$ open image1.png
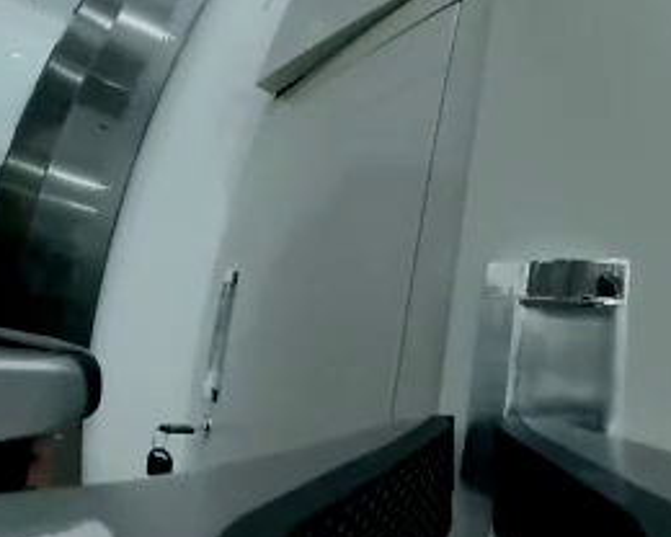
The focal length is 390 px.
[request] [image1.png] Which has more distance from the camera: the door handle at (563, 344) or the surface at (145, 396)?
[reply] The surface at (145, 396).
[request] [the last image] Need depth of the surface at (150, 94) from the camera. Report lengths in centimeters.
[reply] ~38.2 centimetres.
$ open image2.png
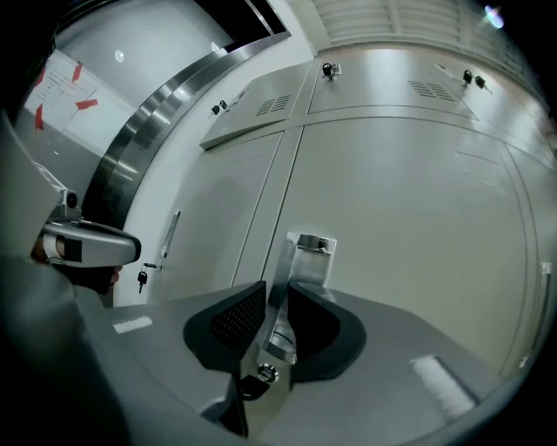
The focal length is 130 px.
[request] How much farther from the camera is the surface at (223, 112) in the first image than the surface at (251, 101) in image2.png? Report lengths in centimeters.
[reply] 14.7 centimetres.
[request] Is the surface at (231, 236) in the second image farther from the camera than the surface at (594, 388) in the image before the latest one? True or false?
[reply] True.
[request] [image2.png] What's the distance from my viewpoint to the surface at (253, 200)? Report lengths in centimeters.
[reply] ~15.3 centimetres.
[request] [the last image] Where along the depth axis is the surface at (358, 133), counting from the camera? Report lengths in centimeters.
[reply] ~11.7 centimetres.
